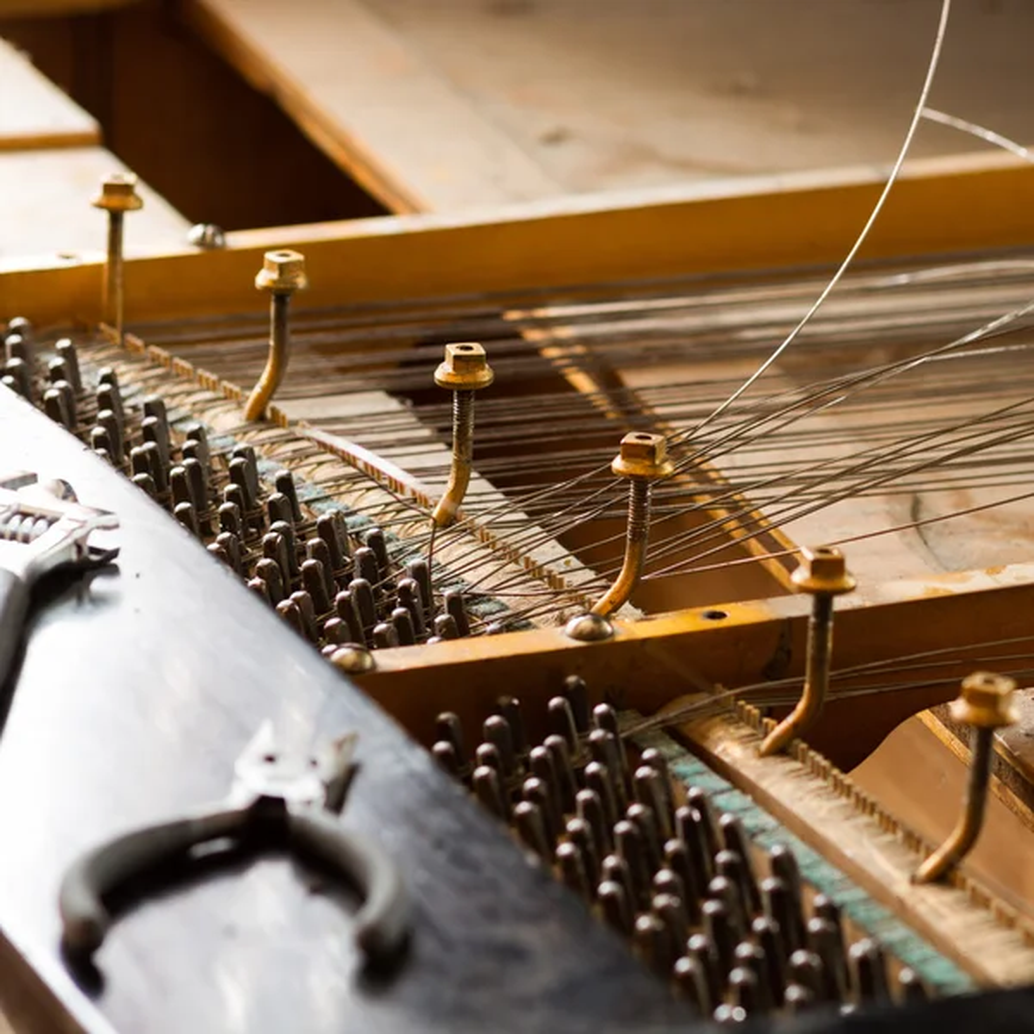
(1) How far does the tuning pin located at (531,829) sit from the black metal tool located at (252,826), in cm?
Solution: approximately 12.1 centimetres
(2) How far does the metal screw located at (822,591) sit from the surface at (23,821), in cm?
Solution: approximately 29.8 centimetres
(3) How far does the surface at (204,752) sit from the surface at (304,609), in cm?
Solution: approximately 19.6 centimetres
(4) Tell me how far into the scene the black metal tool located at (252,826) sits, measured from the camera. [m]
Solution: approximately 1.044 metres
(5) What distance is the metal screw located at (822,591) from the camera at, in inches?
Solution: approximately 46.0 inches
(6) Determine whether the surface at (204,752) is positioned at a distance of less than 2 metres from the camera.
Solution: yes
